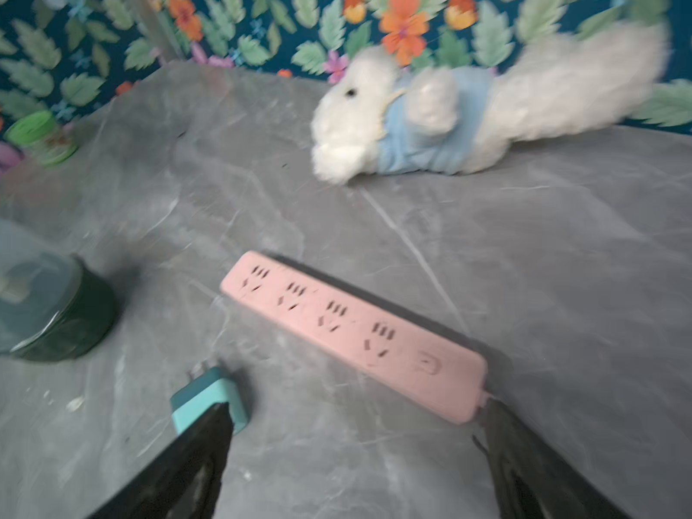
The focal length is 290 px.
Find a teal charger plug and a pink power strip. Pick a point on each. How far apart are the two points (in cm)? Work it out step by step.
Teal charger plug: at (211, 388), depth ≈ 21.9 cm
Pink power strip: at (408, 357), depth ≈ 20.8 cm
Gap across the image ≈ 14.8 cm
Depth gap = 21.9 - 20.8 = 1.1 cm
Distance = √(gap across the image² + depth gap²) = √(14.8² + 1.1²) = 14.8 cm
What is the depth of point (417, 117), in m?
0.224
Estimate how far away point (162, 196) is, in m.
0.418
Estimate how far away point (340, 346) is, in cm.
22.2
